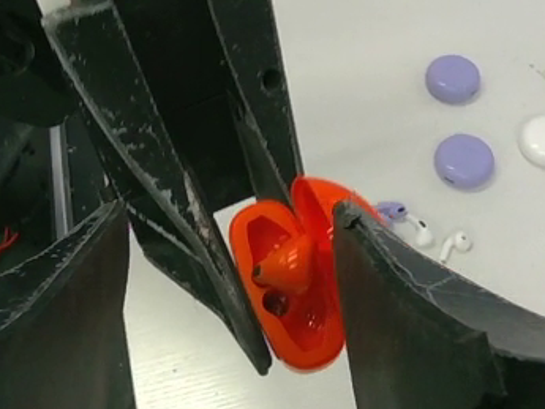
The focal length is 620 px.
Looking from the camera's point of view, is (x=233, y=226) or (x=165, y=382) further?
(x=165, y=382)

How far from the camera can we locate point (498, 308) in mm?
88

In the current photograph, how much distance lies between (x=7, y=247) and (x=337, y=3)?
416 millimetres

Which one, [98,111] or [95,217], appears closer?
[95,217]

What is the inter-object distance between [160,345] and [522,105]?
38.8cm

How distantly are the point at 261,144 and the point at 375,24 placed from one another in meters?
0.49

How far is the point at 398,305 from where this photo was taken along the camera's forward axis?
0.302ft

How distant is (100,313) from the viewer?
11.5 cm

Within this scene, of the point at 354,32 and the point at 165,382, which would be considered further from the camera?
the point at 354,32

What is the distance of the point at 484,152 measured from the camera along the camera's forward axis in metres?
0.54

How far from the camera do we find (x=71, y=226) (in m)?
0.55

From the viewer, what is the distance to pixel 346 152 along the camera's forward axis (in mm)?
566

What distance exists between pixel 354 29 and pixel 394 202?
215 millimetres

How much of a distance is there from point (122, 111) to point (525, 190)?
43.7 cm

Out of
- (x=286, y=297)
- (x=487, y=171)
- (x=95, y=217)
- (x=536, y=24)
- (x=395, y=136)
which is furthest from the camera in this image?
(x=536, y=24)

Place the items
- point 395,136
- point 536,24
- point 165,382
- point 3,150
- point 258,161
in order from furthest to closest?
point 536,24 > point 395,136 > point 165,382 > point 3,150 > point 258,161

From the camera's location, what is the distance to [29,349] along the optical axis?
0.249 ft

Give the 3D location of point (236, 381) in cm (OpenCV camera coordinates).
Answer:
(-2.8, 13.2, 47.7)

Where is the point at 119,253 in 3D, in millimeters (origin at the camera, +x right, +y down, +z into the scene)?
(-33, 10, 133)

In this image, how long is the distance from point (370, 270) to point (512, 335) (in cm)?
3.6

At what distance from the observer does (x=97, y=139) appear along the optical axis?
0.667ft

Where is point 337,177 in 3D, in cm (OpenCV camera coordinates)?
(5.7, -2.5, 55.4)

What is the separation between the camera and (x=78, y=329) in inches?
3.88
